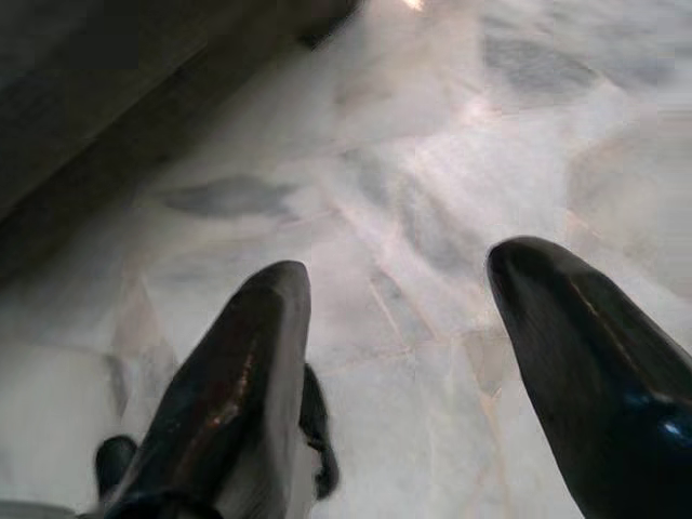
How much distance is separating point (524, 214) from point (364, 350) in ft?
1.05

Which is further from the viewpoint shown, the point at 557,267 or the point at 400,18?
the point at 400,18

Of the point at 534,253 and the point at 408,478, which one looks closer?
the point at 534,253

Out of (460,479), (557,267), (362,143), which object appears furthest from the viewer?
(362,143)

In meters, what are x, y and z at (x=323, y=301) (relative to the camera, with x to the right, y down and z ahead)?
(-0.039, 0.070, 0.659)

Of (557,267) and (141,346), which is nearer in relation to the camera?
(557,267)

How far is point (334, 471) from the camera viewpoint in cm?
60.7

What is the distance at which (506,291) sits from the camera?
0.09 m

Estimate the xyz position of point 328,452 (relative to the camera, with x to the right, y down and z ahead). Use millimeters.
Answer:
(-31, 275, 609)

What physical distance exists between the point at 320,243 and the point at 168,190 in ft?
1.10

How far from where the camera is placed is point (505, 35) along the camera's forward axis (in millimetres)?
765

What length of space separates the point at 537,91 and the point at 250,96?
20.07 inches

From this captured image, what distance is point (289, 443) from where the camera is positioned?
0.07 meters

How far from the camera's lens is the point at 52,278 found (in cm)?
80.2

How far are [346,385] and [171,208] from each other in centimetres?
45.6

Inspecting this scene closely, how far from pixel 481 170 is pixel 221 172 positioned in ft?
1.49

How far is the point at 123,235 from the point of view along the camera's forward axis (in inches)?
31.61

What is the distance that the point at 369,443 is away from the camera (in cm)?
61.4

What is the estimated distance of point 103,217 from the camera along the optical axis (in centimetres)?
81.8

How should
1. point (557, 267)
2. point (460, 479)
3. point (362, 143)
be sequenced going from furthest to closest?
1. point (362, 143)
2. point (460, 479)
3. point (557, 267)

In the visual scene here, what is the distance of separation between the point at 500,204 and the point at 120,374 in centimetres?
64.4

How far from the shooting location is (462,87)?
2.424ft

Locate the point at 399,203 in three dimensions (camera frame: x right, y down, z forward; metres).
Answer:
(0.078, -0.080, 0.687)
